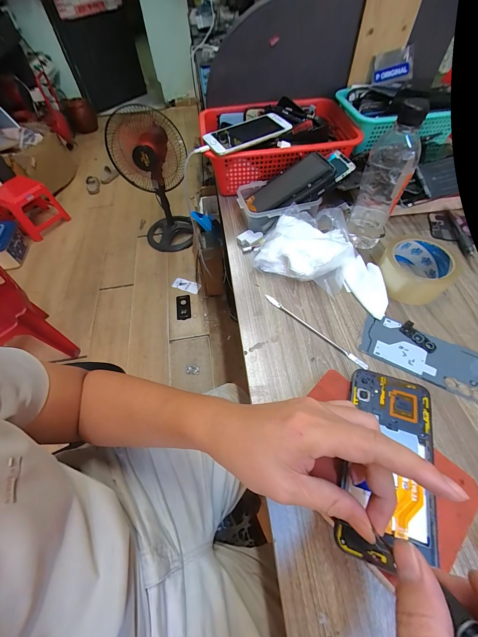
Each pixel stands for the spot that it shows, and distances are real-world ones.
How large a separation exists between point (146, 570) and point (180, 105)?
2917mm

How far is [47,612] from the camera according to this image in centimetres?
20.9

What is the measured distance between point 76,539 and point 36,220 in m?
2.193

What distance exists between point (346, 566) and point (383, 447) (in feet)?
0.516

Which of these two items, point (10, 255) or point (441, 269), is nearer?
point (441, 269)

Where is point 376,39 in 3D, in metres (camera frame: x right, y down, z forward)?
(0.261, -0.529, 0.486)

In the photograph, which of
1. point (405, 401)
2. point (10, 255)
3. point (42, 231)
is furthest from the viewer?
point (42, 231)

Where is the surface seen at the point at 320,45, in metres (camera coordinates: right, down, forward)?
(0.168, -0.566, 0.531)

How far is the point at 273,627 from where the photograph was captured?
0.334 metres

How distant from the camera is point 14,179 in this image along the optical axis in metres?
1.621

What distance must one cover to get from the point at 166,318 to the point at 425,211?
3.593 ft

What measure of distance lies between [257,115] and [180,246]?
1.063 meters

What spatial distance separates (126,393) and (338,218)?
1.301 ft

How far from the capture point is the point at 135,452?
404 mm

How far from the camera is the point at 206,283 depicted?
121.3 cm

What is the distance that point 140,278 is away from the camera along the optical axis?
56.24 inches

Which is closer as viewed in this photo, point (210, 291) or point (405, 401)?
point (405, 401)

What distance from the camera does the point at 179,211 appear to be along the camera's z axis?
176.9 cm

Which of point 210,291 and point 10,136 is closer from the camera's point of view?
point 210,291

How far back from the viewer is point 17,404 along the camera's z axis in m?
0.245

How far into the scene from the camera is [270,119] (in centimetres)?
48.6

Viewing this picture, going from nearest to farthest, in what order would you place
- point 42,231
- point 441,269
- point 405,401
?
point 405,401 < point 441,269 < point 42,231

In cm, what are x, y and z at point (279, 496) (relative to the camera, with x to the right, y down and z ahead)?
(3.0, 13.3, 19.1)
